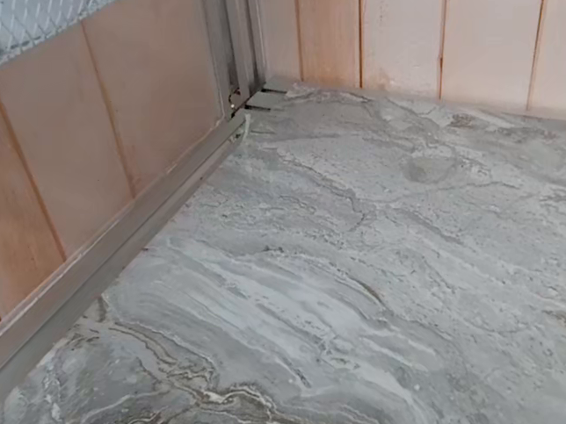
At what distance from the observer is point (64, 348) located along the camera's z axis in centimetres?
28.2

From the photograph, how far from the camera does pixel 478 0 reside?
1.313 feet

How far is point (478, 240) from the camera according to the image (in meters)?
0.303

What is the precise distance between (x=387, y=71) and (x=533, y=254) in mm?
212

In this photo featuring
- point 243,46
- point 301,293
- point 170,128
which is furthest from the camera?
point 243,46

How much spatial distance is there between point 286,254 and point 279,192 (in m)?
0.057

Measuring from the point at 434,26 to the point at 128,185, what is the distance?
23.8cm

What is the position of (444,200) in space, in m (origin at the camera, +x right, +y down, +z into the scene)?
(0.095, -0.006, 0.334)

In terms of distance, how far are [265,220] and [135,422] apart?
131 mm

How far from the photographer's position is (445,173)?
356 mm

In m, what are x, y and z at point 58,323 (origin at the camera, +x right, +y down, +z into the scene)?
(-0.104, 0.051, 0.295)

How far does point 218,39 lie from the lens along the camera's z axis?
45.8 cm

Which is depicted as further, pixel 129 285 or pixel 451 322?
pixel 129 285

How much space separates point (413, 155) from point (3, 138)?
23.4 cm

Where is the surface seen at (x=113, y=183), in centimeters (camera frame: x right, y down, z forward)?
(-10.7, -1.6, 40.8)

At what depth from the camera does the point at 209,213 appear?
13.82 inches

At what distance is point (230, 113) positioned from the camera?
0.464 meters

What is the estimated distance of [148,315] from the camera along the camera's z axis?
0.953ft

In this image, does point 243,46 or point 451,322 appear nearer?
point 451,322

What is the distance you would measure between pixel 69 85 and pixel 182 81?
3.54 inches

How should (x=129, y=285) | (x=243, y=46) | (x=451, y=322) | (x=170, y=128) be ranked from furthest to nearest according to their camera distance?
(x=243, y=46) > (x=170, y=128) > (x=129, y=285) > (x=451, y=322)

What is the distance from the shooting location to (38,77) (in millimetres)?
352
